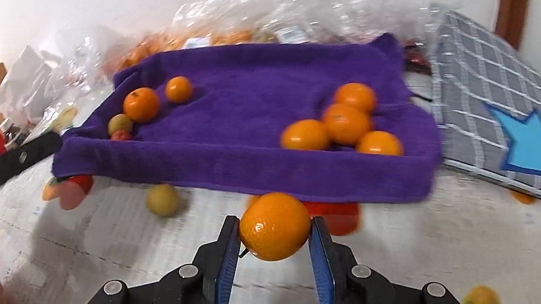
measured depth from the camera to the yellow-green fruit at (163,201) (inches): 6.8
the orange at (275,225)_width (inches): 1.3
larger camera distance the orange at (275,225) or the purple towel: purple towel
